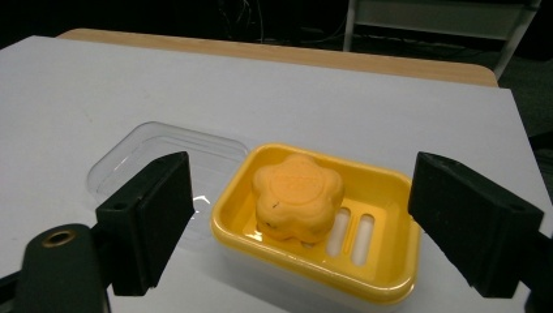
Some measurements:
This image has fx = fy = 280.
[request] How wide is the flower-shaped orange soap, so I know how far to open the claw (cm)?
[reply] 5.8
